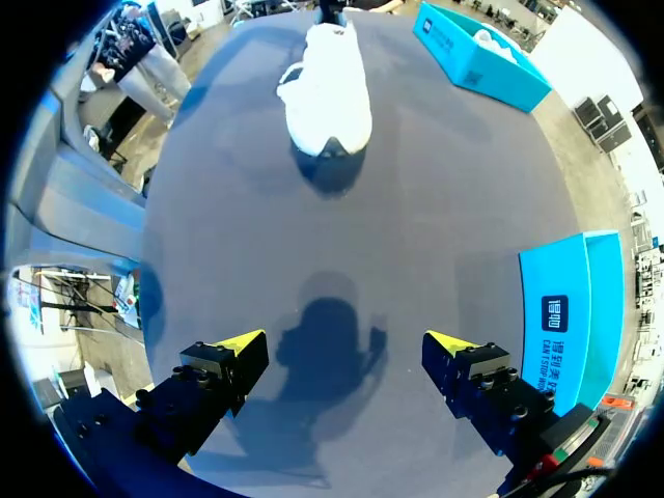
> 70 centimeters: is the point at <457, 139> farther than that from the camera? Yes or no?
No.
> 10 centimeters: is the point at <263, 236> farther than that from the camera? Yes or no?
Yes.
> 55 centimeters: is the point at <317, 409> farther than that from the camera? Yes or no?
No.
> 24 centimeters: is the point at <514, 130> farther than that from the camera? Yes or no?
Yes.
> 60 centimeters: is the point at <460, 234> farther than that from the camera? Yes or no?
No.
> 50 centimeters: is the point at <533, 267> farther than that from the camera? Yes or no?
No.
